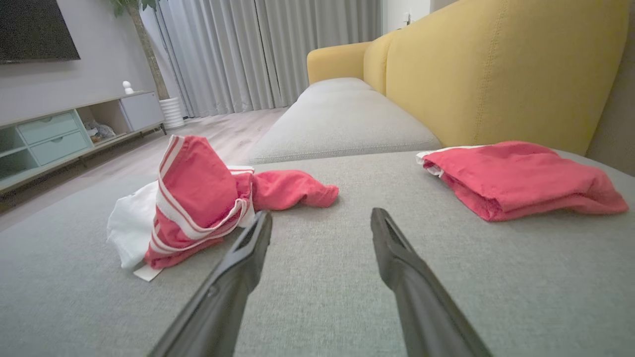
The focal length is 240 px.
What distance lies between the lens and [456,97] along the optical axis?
61.2cm

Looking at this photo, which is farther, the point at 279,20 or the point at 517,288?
the point at 279,20

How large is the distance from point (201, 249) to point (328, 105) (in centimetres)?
95.9

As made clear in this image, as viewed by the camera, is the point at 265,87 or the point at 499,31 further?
the point at 265,87

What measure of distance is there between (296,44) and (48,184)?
3107mm

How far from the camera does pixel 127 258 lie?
0.249 metres

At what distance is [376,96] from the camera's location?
1.219m

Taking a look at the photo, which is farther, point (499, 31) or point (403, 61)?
point (403, 61)

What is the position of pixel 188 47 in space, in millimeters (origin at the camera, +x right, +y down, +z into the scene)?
(-1838, -2145, 3412)

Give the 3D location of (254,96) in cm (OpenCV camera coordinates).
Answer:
(-95.7, -154.5, 368.7)

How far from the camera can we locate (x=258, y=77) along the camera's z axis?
356.4 cm

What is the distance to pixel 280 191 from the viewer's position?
30.1 centimetres

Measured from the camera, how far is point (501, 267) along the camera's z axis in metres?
0.206

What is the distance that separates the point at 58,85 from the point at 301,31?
271.6cm

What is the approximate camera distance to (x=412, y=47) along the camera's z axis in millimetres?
950

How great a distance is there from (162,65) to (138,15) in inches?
29.98

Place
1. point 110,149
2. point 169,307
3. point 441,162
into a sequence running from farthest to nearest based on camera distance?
point 110,149 > point 441,162 > point 169,307

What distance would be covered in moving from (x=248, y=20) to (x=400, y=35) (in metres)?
2.855

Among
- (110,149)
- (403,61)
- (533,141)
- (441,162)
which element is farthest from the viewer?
(110,149)

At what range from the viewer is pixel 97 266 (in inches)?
10.60

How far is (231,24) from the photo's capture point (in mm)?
3257

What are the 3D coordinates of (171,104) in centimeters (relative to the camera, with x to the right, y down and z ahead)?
(-184.9, -118.6, 305.8)

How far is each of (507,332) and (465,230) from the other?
0.339 ft
